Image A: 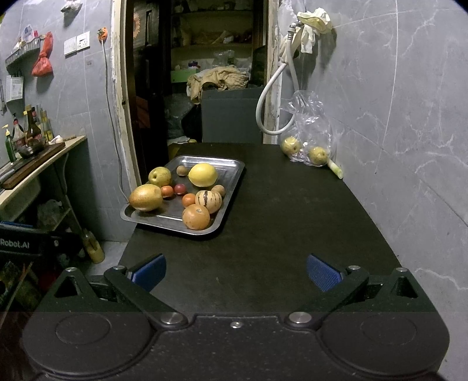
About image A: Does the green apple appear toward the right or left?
Left
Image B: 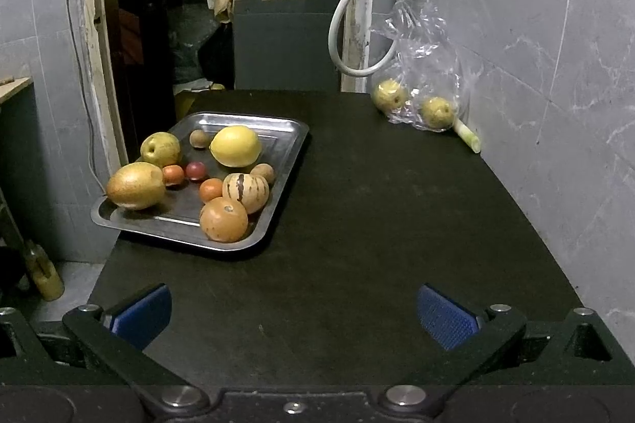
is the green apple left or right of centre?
Left
